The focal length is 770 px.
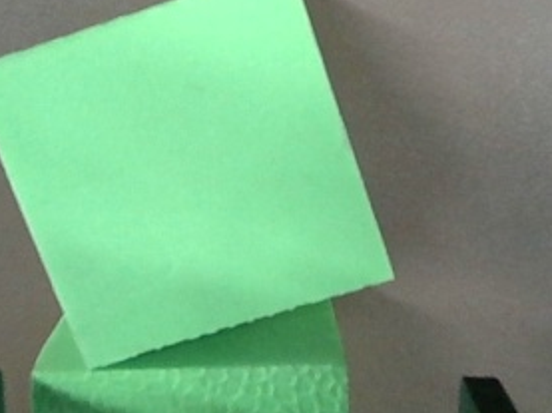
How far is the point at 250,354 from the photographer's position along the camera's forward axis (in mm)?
149

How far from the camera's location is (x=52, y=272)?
0.139m

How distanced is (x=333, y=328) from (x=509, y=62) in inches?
3.19

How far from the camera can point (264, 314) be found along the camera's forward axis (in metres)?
0.143

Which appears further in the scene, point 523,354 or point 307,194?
point 523,354

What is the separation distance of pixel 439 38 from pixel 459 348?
8.2cm

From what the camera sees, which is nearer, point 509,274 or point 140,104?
point 140,104

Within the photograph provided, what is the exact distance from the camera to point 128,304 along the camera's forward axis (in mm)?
142

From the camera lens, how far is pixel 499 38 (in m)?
0.188

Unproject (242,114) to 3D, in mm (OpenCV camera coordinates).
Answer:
(-6, -16, 133)

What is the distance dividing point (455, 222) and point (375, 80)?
42 mm

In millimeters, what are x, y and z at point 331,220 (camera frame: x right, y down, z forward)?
(10, 2, 138)

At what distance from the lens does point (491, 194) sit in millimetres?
198

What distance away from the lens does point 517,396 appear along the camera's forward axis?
21.2 cm

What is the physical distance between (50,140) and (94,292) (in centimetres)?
2.8

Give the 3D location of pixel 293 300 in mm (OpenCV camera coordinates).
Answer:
(3, 17, 143)

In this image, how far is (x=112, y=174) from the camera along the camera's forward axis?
0.136 m

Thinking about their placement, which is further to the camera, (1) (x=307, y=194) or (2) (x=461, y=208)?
(2) (x=461, y=208)

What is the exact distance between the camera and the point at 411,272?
8.03 inches
